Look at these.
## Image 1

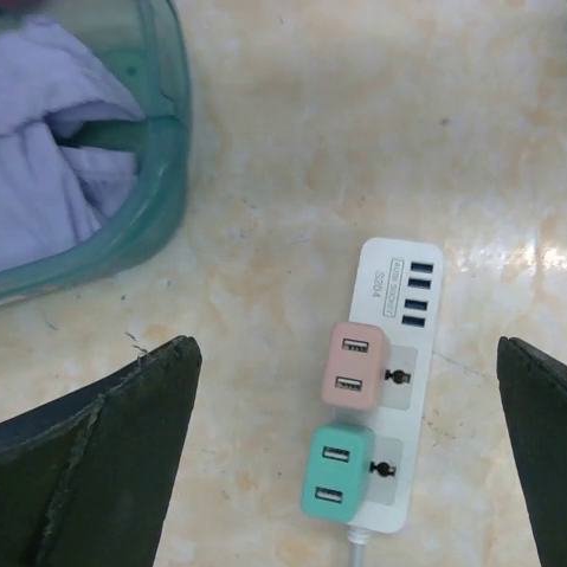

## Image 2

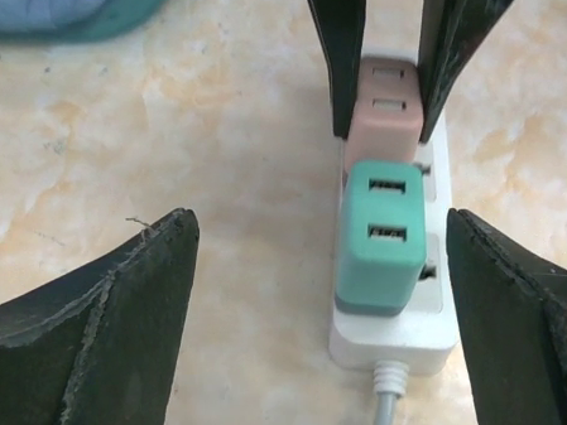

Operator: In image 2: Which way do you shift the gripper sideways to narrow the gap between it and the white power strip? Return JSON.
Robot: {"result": "right"}
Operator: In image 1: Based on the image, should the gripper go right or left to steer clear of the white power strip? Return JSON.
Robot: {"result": "left"}
